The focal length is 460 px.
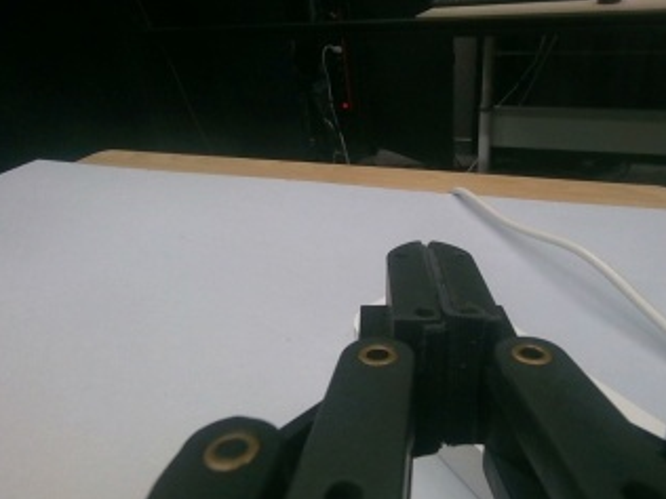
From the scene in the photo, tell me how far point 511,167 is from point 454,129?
31.4cm

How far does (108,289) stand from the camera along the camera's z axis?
0.372 m

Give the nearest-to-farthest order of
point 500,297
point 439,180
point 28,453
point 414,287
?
point 414,287
point 28,453
point 500,297
point 439,180

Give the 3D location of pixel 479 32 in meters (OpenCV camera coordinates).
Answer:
(0.347, -0.514, 1.053)

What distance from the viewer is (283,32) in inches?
50.18

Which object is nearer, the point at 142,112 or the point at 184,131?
the point at 142,112

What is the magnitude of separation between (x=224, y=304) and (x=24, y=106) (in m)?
1.175

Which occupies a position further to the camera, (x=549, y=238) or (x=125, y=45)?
(x=125, y=45)

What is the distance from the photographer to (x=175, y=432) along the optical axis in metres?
0.245

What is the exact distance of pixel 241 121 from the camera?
1727 mm

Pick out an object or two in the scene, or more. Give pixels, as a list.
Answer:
- cord [637,297]
- power strip [650,420]

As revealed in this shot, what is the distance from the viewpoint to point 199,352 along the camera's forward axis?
295 millimetres

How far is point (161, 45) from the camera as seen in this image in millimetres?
1568

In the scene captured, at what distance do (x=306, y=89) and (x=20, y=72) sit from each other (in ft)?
3.041

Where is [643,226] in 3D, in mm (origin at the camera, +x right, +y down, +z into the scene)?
(258, -19, 357)

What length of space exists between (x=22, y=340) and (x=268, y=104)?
1.480 meters

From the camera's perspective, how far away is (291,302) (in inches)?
12.95

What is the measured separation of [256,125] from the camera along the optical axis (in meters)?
1.729
